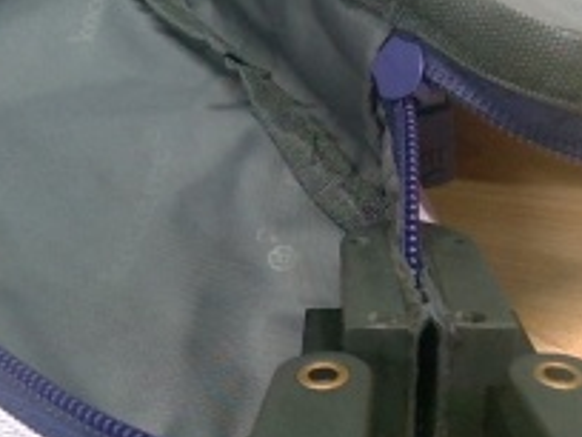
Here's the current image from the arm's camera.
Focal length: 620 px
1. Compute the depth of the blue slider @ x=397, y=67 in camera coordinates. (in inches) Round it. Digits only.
5
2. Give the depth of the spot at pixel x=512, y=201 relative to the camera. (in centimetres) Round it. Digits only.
17
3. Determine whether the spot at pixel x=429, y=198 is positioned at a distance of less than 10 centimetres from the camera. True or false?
false
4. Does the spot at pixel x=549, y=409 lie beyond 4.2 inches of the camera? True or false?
false
